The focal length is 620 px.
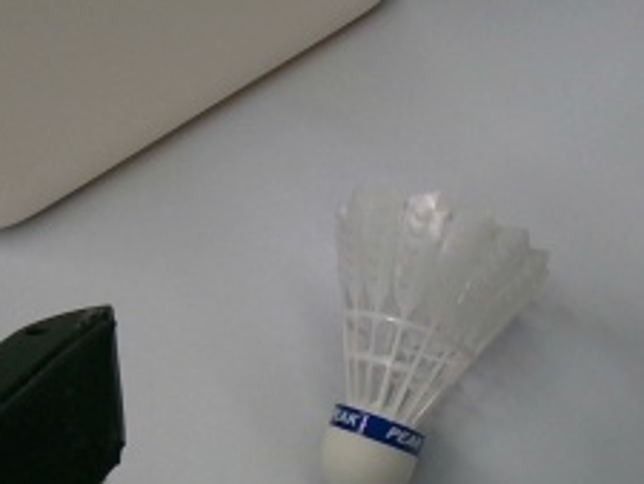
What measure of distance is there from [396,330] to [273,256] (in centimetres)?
8.3

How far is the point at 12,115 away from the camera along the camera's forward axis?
23.1cm

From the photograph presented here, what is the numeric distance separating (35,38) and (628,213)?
0.685 feet

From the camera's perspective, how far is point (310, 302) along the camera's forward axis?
0.215 m

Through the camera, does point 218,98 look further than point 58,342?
Yes

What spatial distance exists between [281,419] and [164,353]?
0.052 metres

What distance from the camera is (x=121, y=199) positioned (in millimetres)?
270

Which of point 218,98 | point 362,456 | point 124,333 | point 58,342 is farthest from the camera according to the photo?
point 218,98

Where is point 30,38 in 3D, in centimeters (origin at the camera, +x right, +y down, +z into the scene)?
(-9.7, -6.8, 21.8)

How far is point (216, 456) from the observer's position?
0.188 m

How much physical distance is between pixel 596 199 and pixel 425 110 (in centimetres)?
8.1

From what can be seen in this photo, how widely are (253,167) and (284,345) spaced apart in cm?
8.7

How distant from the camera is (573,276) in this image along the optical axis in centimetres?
19.6

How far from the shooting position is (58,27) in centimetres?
22.1

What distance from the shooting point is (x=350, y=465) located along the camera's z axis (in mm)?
156

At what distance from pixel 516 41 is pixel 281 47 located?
0.103m

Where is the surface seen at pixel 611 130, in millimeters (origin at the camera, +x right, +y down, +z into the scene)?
(108, -42, 230)

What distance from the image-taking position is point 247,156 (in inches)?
10.52

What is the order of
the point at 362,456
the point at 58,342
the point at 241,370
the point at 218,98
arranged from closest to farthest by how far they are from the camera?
the point at 58,342
the point at 362,456
the point at 241,370
the point at 218,98

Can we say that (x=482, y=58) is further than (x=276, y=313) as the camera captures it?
Yes

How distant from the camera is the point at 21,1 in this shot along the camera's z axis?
0.210 m

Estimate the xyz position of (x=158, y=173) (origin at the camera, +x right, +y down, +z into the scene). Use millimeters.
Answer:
(-70, -29, 274)

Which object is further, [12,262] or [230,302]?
[12,262]
